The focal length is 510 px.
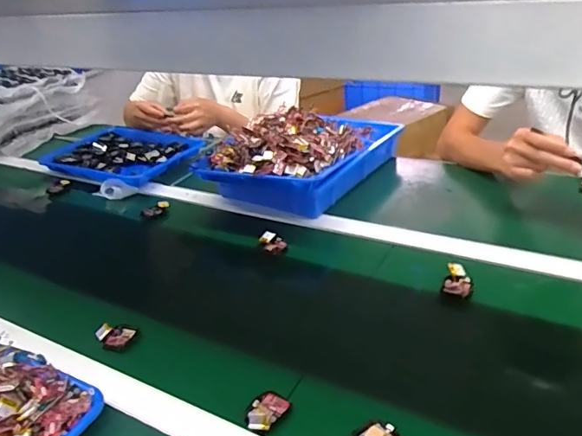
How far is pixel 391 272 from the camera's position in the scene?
0.775m

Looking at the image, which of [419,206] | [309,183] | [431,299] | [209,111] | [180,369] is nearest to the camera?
[180,369]

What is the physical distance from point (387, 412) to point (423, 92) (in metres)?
2.399

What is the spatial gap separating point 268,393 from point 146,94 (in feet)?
3.486

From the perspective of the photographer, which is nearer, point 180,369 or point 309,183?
point 180,369

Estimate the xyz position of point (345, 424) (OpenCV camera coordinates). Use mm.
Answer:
(53, 205, 508)

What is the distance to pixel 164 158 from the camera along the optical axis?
1070mm

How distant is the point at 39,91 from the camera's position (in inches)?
50.08

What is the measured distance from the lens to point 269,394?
54.2cm

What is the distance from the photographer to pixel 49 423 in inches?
19.42

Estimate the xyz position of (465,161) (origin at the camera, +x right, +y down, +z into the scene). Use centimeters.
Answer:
(33.4, -10.9, 101.1)

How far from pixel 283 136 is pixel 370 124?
303 mm

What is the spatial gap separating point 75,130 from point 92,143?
0.273 metres

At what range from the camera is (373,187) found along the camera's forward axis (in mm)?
999

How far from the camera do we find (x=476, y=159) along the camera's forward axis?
100.9 centimetres

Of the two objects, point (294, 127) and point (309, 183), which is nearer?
point (309, 183)

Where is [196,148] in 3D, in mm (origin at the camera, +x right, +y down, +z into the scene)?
(-204, -150, 1088)

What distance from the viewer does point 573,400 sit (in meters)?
0.745

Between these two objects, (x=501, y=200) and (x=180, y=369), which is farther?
(x=501, y=200)

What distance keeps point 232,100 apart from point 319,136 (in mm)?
447

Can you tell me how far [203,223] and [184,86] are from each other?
0.501 meters

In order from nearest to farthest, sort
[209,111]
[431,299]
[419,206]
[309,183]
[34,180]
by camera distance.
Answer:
[431,299] → [309,183] → [419,206] → [209,111] → [34,180]

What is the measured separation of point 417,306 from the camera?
71.6 cm
